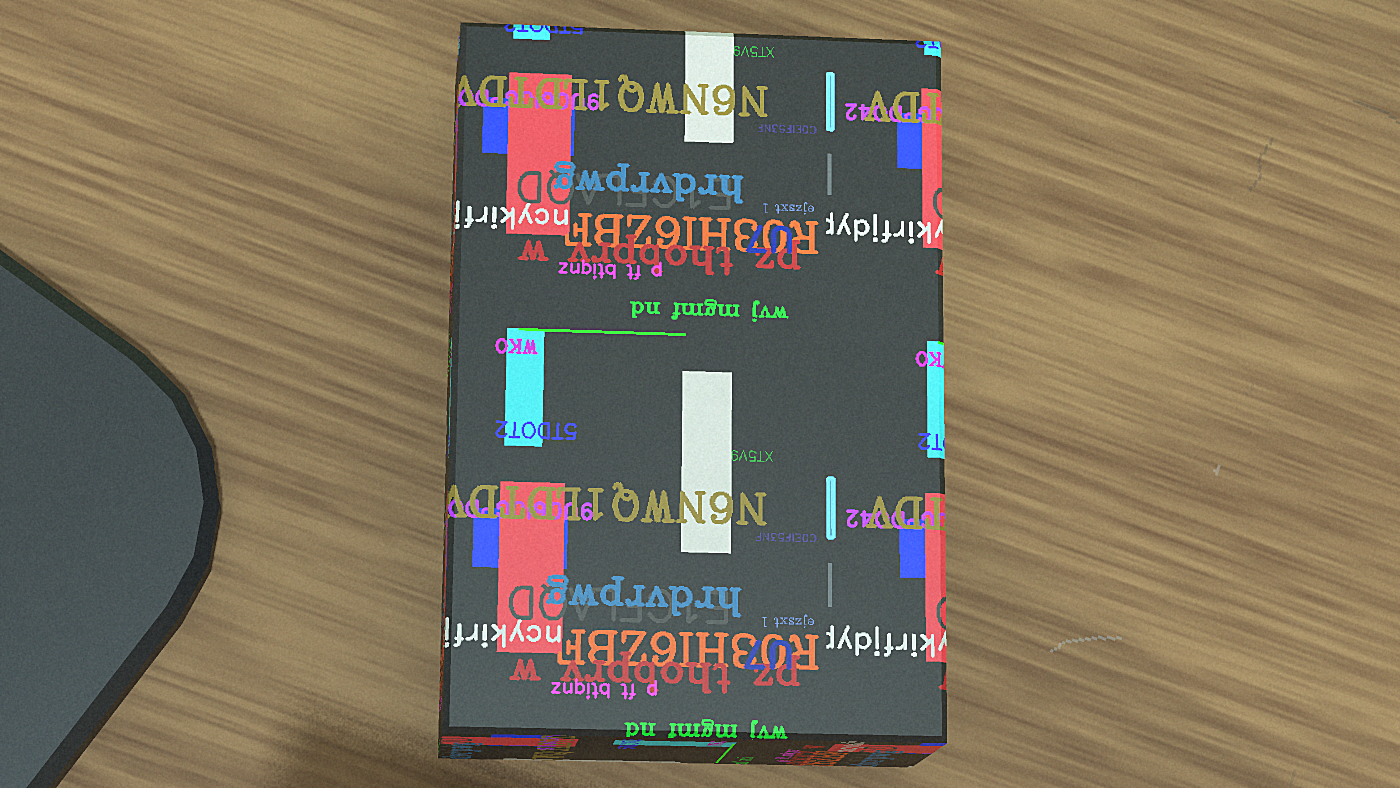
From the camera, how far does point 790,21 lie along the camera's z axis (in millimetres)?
466

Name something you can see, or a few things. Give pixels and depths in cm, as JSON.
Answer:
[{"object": "box", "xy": [694, 400], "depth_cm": 42.2}]

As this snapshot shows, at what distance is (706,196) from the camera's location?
42.8 centimetres

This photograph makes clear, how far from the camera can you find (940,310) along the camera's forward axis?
1.405 ft

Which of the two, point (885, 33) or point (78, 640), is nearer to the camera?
point (78, 640)

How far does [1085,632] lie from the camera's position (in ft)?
1.478

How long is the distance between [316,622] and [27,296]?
0.191ft

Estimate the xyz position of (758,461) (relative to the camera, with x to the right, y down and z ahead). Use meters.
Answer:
(0.008, 0.009, 0.421)

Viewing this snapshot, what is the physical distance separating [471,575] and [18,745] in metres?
0.064

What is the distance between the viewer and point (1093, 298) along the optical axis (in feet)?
1.514

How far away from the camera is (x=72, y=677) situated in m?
0.426

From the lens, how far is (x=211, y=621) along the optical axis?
439 millimetres

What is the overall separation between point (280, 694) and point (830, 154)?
10.3 centimetres

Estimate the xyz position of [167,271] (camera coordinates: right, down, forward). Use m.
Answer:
(-0.073, -0.017, 0.449)

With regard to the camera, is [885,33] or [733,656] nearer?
[733,656]

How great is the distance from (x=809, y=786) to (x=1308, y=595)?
75 mm

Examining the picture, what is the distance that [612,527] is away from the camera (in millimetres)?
417
